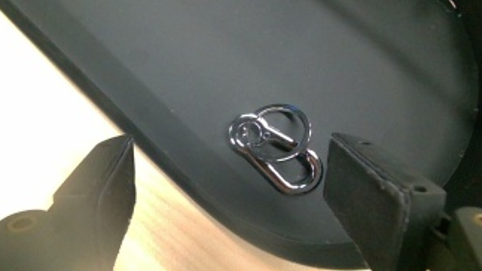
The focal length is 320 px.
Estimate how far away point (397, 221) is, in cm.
6.8
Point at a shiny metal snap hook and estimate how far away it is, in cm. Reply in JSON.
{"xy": [261, 142], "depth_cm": 15.5}
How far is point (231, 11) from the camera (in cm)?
15.9
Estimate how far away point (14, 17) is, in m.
0.163
